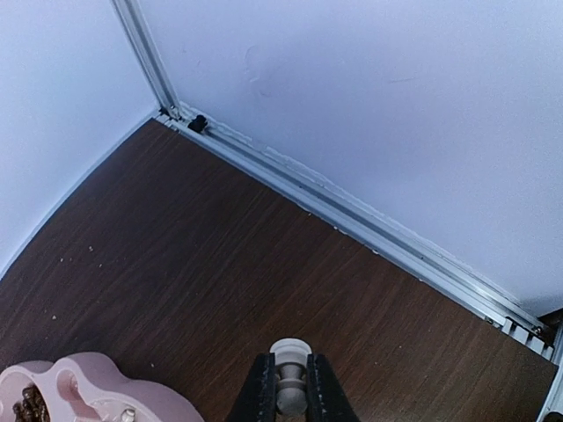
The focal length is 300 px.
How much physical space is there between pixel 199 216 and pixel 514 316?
1.359 feet

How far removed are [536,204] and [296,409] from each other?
0.26m

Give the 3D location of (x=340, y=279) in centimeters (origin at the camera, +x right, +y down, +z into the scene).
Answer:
(5.7, 7.3, 30.1)

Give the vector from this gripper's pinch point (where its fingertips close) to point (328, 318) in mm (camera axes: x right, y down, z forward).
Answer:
(41, 55, 189)

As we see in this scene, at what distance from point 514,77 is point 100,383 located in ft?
1.40

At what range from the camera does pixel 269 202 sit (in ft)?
1.17

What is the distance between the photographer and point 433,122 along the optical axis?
0.729 ft

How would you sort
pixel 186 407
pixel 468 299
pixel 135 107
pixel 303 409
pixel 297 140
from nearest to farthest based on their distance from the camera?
pixel 303 409
pixel 186 407
pixel 468 299
pixel 297 140
pixel 135 107

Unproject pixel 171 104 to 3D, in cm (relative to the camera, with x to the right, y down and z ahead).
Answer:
(-21.3, -19.4, 50.4)

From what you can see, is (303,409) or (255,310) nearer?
(303,409)

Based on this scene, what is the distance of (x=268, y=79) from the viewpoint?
1.050 ft

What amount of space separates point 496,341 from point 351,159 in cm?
26.3

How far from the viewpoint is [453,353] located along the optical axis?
244mm

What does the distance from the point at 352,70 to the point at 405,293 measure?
0.22m

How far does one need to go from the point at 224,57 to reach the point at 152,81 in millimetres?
203

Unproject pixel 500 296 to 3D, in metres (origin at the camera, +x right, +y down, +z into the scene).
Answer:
(0.267, 0.109, 0.293)

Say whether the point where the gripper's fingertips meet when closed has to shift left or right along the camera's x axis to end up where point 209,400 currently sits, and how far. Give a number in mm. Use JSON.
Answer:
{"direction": "left", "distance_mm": 77}

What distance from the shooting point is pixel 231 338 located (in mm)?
279

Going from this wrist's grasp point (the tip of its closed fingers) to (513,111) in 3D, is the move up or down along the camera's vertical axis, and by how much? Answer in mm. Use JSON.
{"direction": "up", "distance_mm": 124}

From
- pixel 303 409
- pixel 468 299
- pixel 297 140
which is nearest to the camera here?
pixel 303 409

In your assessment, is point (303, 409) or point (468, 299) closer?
point (303, 409)

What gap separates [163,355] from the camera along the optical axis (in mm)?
273

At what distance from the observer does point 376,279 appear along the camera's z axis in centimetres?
29.6

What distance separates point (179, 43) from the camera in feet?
1.22

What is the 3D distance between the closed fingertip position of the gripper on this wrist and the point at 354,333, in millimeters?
202

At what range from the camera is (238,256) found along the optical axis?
326mm
